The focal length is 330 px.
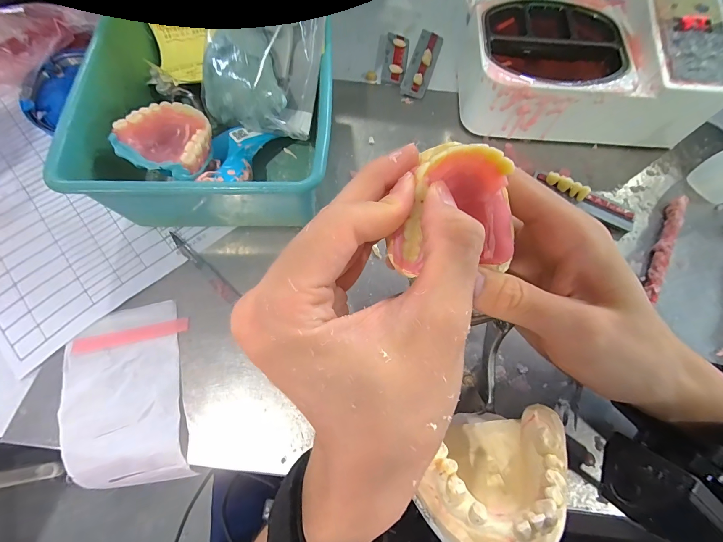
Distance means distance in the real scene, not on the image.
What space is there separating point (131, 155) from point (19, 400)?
175 mm

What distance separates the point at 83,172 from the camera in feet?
0.67

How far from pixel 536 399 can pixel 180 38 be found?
38.9 centimetres

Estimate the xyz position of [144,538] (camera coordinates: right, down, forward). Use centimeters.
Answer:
(-60.7, 74.6, 90.9)

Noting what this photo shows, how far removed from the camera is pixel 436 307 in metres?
0.11

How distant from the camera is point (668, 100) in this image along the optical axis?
24.5cm

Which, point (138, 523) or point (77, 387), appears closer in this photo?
point (77, 387)

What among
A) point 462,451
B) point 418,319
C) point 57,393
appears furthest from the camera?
point 57,393

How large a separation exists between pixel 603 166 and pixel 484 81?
133mm

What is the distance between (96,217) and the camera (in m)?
0.25

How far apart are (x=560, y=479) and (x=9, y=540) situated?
1448 mm

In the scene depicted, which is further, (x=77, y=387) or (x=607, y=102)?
(x=607, y=102)

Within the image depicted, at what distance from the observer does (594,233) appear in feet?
0.47

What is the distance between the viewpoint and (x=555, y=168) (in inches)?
10.83

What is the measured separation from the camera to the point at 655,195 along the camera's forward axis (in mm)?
272

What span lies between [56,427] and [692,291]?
0.45 metres

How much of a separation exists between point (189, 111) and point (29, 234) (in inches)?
6.21

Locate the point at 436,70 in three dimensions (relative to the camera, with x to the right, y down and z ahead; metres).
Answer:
(0.073, -0.196, 0.319)

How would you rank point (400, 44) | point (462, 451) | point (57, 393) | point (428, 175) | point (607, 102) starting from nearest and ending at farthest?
1. point (428, 175)
2. point (462, 451)
3. point (57, 393)
4. point (607, 102)
5. point (400, 44)

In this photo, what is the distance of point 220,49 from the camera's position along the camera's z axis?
214mm

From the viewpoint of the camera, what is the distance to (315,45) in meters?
0.22

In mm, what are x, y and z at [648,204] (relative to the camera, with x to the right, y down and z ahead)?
(238, -55, 269)

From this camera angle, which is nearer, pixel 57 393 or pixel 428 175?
pixel 428 175
